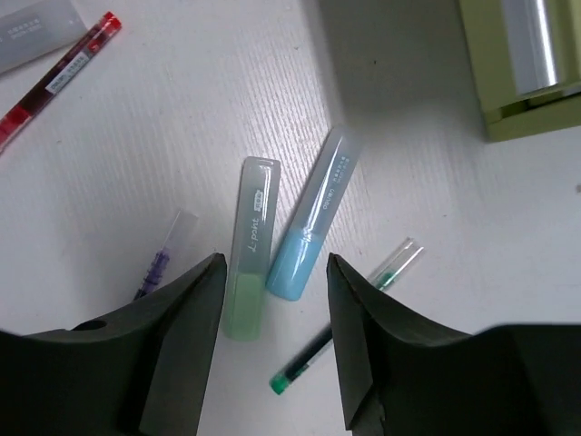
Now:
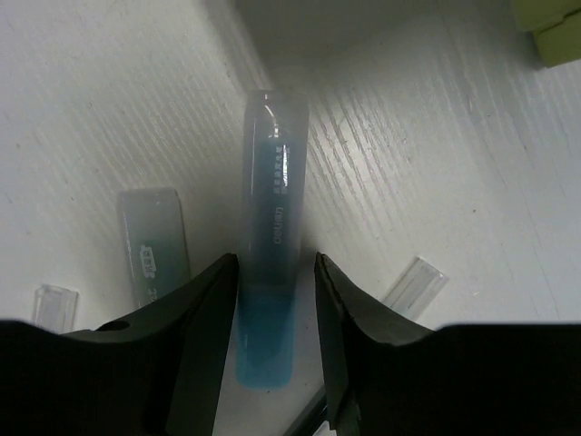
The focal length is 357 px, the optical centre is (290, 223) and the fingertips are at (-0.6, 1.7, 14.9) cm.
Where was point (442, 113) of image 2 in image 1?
[434, 156]
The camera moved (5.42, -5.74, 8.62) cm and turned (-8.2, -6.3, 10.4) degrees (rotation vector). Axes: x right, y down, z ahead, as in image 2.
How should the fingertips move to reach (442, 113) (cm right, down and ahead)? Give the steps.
In image 1: (434, 156)
Lens distortion: small
With the camera's turn undone = (434, 156) rotated by (8.2, 6.3, -10.4) degrees = (468, 65)
Disparity in y = 65 − 113 = -48 px
Pixels from centre = 65 − 223 = -158 px
Depth = (focal length × move down − pixels from centre × move ahead) / disparity = (357 × (-5.74) − (-158) × 8.62) / (-48) = (-2049.18 − (-1361.96)) / (-48) = -687.22 / (-48) = 14.3 cm
Right of the camera = (x − centre x) × depth / focal length = (442 − 290) × 14.3 / 357 = 6.1 cm
Down from the camera = (y − centre y) × depth / focal length = (113 − 223) × 14.3 / 357 = -4.4 cm
Offset = (right, down, depth) − fingertips = (6.1, -4.4, 14.3) − (-0.6, 1.7, 14.9) = (6.7, -6.1, -0.6) cm
Would the fingertips close on that exact spot? no
